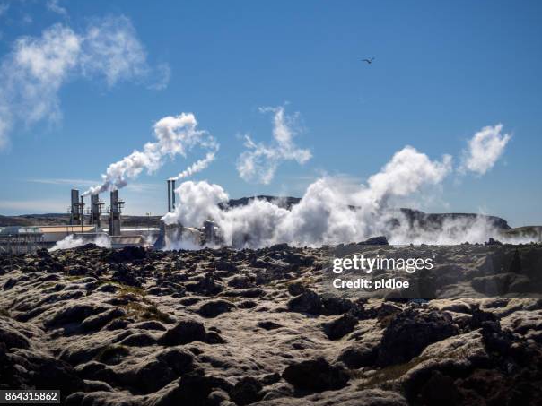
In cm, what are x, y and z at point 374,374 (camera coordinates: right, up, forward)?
(926, -1531, 6010)

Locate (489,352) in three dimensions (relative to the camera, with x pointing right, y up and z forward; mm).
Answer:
(17068, -11705, 52517)

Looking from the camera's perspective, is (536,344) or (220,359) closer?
(536,344)

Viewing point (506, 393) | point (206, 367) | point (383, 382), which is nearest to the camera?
point (506, 393)

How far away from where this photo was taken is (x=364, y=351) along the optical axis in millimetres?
67225

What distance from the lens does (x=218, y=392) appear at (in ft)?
173

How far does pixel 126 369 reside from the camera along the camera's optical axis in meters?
64.9

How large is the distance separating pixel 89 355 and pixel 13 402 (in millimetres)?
19712

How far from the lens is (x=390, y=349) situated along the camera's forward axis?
208 ft

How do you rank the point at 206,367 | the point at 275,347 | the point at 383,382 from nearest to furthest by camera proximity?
the point at 383,382, the point at 206,367, the point at 275,347

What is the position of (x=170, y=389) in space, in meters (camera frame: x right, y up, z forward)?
(-7.99, -14.90, 53.74)

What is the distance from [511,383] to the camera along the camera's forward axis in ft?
147

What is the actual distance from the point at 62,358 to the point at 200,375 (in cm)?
2652

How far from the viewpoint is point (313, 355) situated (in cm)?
7318

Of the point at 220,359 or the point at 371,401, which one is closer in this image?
the point at 371,401

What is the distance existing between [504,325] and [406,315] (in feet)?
35.5

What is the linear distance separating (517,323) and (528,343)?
16.1 meters

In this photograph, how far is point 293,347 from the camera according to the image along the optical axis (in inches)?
3056

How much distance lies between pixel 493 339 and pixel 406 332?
37.6 ft

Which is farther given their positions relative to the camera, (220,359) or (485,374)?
(220,359)

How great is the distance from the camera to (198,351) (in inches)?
2683

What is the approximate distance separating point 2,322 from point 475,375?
5442 cm

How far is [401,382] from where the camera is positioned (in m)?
50.8
